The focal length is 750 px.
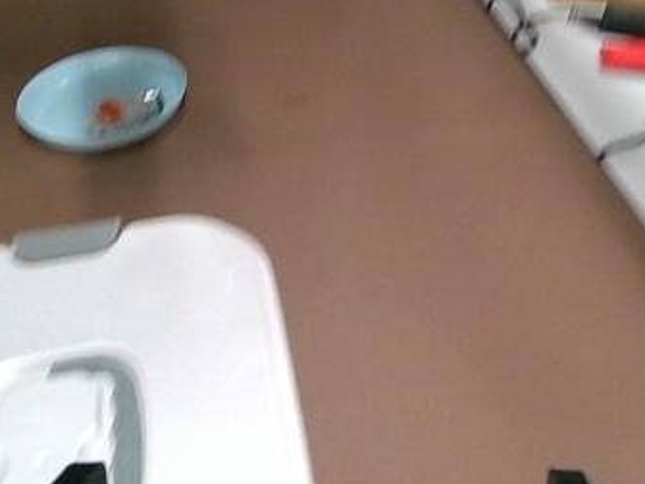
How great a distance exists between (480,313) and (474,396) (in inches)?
3.23

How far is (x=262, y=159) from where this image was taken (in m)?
0.780

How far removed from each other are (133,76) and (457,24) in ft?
1.377

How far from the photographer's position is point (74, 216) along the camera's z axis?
72.9 centimetres

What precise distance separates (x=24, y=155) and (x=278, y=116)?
0.886 ft

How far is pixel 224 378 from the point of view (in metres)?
0.392

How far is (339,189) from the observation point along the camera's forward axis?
0.737m

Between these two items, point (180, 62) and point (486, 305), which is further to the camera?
point (180, 62)

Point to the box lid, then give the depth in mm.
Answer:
(149, 384), 393 mm

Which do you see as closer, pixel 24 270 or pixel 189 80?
pixel 24 270

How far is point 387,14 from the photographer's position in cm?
99.7

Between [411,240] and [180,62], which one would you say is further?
[180,62]

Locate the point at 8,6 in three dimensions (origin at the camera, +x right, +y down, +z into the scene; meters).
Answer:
(-0.435, -0.328, 1.059)

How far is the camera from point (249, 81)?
88.8 centimetres

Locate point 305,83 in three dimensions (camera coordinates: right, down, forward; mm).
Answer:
(-19, -187, 879)

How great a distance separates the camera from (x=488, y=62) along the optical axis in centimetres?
89.9

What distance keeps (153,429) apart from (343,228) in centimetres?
35.4

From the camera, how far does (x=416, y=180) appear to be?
0.741m
